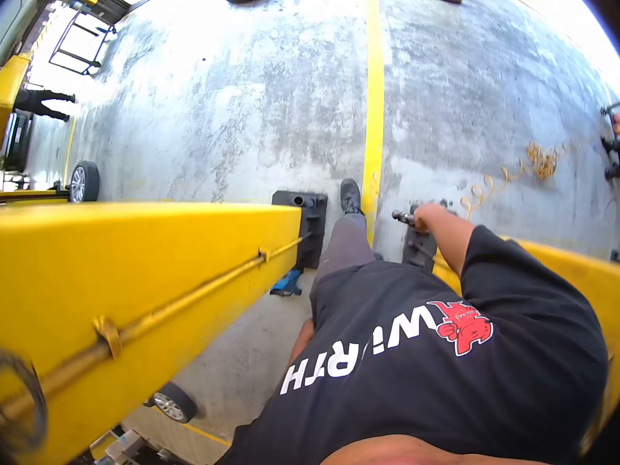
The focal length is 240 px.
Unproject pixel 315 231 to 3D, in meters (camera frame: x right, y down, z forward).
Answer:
(0.030, -0.005, 1.376)

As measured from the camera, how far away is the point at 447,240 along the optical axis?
0.39 metres

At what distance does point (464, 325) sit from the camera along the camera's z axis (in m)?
0.18

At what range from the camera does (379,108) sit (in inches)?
49.10

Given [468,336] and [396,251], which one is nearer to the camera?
[468,336]

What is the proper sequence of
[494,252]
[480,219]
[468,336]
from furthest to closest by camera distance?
[480,219]
[494,252]
[468,336]

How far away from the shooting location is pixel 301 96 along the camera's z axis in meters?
1.32

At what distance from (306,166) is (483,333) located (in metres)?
1.33

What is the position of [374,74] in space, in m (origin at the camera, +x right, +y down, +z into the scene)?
(0.419, -0.993, 1.226)

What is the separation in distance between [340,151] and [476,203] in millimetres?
897

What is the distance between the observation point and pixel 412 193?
4.281ft

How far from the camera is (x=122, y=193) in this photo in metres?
1.61

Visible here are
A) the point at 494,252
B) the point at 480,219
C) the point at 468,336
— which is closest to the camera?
the point at 468,336

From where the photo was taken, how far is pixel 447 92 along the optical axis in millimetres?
1147

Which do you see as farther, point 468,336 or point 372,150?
point 372,150

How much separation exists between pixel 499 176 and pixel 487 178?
0.15 meters

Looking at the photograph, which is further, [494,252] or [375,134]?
[375,134]

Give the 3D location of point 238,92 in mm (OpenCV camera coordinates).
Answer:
(-483, -962, 1376)

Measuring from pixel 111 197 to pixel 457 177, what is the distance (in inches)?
110.78

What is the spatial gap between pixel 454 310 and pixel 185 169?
1.72m

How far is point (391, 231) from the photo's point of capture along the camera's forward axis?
1337 mm

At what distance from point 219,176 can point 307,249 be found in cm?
74.8

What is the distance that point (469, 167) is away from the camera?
1.20 meters
